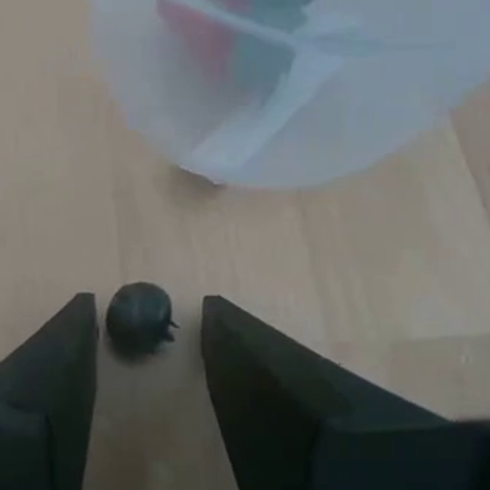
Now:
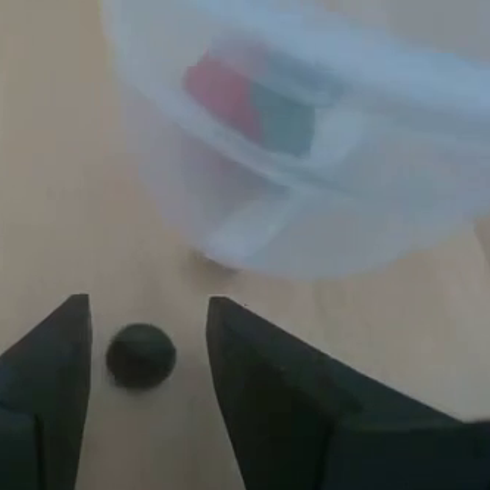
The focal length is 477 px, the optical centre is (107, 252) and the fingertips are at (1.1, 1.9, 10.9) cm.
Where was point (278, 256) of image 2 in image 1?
[264, 164]
